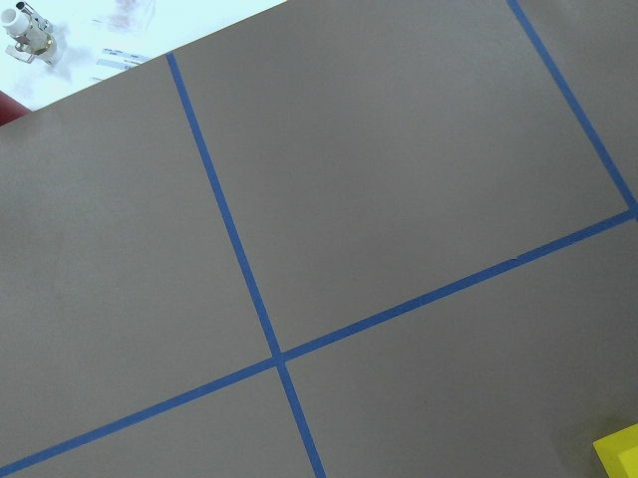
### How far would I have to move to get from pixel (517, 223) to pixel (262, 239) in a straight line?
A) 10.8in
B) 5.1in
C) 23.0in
A)

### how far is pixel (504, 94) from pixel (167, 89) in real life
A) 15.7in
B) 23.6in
A)

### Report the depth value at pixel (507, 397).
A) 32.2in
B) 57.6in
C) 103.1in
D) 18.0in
D)

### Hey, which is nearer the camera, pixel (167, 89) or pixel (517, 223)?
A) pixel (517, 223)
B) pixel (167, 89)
A)

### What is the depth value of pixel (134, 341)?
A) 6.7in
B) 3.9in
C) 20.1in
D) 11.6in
C)

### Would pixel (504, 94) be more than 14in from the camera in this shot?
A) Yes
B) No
A)

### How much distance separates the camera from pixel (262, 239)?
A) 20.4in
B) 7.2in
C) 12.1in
A)

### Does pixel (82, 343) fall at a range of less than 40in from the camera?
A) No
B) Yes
B)

